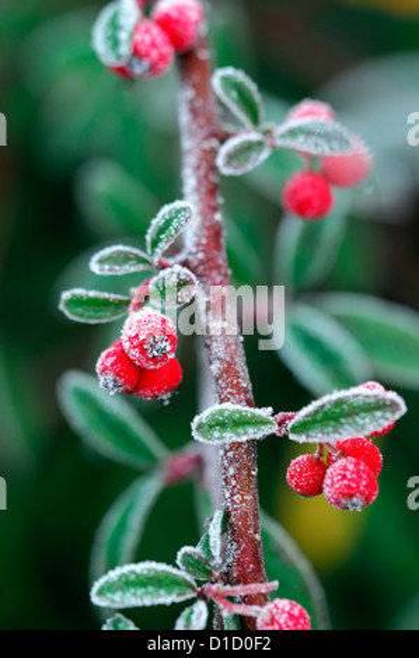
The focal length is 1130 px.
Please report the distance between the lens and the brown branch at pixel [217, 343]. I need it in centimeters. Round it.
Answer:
It's roughly 14 cm from the lens.
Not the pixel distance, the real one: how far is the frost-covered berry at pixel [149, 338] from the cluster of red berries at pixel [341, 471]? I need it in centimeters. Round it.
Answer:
Best guess: 3 cm.
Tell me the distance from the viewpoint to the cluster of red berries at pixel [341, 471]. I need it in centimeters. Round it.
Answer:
Depth: 13 cm.
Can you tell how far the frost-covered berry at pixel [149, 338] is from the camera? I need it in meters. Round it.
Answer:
About 0.13 m from the camera.
